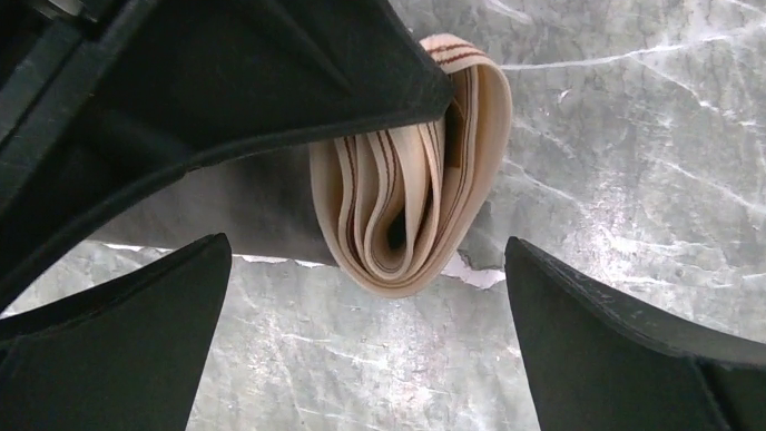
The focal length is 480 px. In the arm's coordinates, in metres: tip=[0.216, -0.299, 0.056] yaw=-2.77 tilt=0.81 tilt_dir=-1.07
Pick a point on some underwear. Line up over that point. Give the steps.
Underwear: at (414, 188)
Going straight down, the gripper lands at: (365, 247)
Error right in the image ≈ 0.016 m
Error up in the image ≈ 0.019 m
Image right, in the arm's axes = (cos(yaw), sin(yaw)) = (cos(-2.77), sin(-2.77)) = (-0.932, -0.363)
Image up, in the arm's axes = (-sin(yaw), cos(yaw)) = (0.363, -0.932)
Move = error right * image right + error up * image up = 0.016 * (-0.932, -0.363) + 0.019 * (0.363, -0.932) = (-0.008, -0.024) m
New position = tip + move = (0.216, -0.299) + (-0.008, -0.024) = (0.208, -0.323) m
Length of the move = sqrt((-0.008)^2 + (-0.024)^2) = 0.025 m
Lined up to begin with (within 0.02 m)? 0.025 >= 0.02, so no
